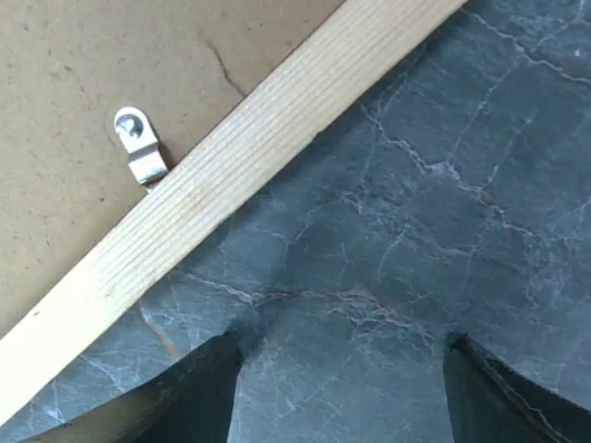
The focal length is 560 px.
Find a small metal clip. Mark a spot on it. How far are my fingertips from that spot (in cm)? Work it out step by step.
Where the fingertips would meet: at (338, 347), depth ≈ 15.0 cm
Small metal clip: at (134, 131), depth ≈ 12.6 cm
Ahead = object depth - fingertip depth = 12.6 - 15.0 = -2.4 cm
Right of the fingertips ≈ -4.6 cm
Down from the fingertips ≈ -5.1 cm
Distance = √(ahead² + right² + down²) = √((-2.4)² + (-4.6)² + (-5.1)²) = 7.3 cm
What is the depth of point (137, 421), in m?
0.087
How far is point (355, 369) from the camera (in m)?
0.157
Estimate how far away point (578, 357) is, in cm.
15.5
